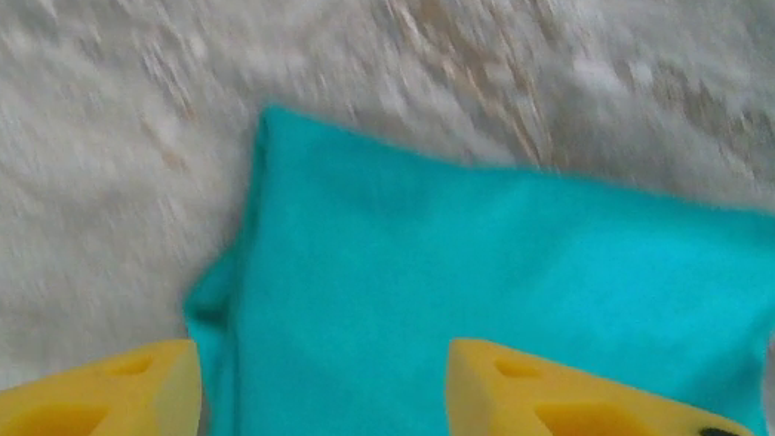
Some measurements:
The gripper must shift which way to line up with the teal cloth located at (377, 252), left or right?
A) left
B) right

B

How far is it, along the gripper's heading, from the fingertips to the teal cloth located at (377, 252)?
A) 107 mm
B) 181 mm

A

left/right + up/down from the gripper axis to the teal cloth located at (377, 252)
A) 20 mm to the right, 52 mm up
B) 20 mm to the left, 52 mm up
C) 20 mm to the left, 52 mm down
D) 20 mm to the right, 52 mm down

D

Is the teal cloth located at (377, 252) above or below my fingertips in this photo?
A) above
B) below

A

